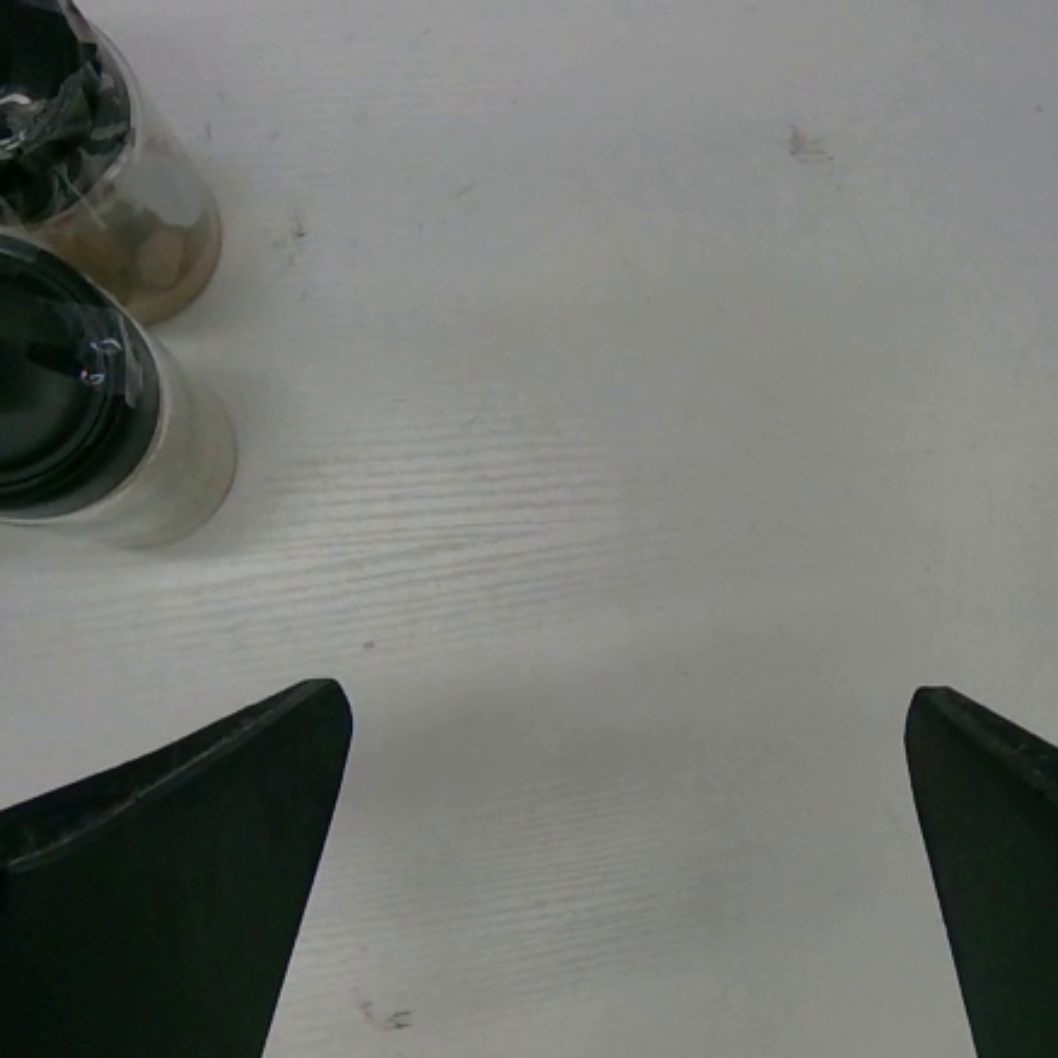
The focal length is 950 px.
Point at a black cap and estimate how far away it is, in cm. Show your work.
Pixel: (30, 399)
Edge pixels: (28, 245), (28, 515)
Apparent size = 515 - 245 = 270 px
True size ≈ 6.0 cm
Depth = focal length * true size / apparent size = 950 * 6.0 / 270 = 21.1 cm
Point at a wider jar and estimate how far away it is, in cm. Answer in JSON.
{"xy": [30, 134], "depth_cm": 21.0}
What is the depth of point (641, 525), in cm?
34.7
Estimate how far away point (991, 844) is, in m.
0.112
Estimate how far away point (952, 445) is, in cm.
37.5
